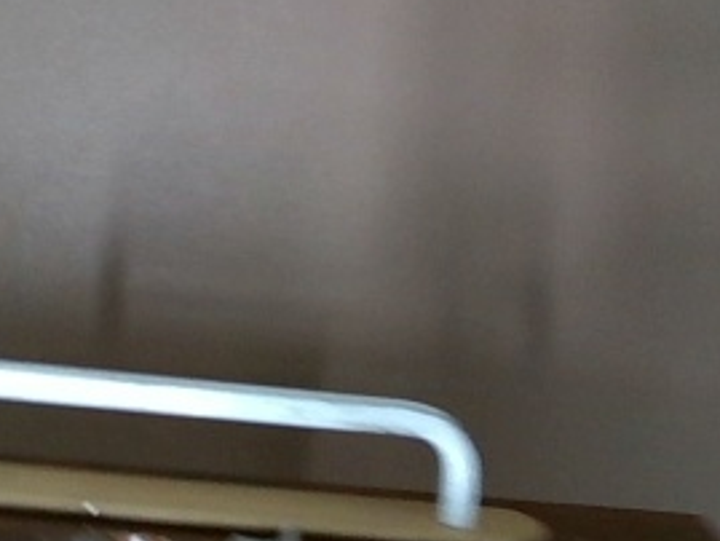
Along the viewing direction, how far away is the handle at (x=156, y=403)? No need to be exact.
0.28 metres
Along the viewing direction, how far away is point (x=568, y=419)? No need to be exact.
0.42 metres
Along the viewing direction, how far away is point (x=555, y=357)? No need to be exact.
0.42 metres
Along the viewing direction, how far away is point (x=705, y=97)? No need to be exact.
0.40 metres
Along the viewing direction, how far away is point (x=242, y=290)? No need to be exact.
0.41 metres
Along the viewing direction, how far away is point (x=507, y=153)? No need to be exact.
0.40 metres
